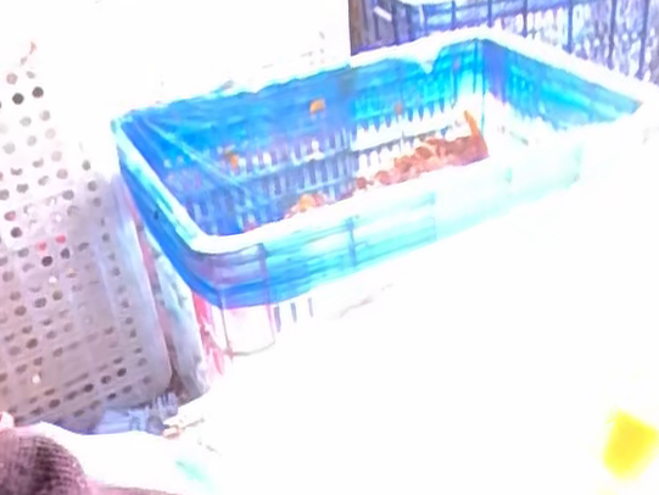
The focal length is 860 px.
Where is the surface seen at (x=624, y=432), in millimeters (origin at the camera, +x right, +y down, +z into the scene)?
(114, 72, 332)

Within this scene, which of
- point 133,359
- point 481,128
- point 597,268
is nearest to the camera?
point 597,268

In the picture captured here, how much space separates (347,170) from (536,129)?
9.34 inches

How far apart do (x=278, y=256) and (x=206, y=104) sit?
0.948 ft

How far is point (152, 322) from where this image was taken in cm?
94.2

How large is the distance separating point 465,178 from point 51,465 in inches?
22.94

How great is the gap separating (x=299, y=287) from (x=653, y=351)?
0.394 metres

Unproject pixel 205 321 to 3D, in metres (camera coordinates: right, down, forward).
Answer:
(-0.109, 0.065, 0.751)

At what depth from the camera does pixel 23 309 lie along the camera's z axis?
0.841 m

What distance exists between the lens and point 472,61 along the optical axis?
1.084m

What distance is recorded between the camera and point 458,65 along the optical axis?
108.3 cm

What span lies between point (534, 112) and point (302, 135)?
0.905 feet

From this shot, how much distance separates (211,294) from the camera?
0.715 metres

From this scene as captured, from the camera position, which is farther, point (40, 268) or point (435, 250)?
point (40, 268)

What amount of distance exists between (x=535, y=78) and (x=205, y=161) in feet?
1.294

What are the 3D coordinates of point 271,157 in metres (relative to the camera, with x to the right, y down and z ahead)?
(-0.070, -0.108, 1.032)

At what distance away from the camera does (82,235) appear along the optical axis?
86.4 centimetres

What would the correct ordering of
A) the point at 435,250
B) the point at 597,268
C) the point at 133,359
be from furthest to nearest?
the point at 133,359 → the point at 597,268 → the point at 435,250

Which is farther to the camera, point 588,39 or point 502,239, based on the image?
point 588,39

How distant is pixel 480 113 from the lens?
3.628 ft

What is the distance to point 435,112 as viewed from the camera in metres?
1.095

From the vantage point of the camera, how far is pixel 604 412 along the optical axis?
2.895ft

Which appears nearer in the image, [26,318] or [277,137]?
[26,318]
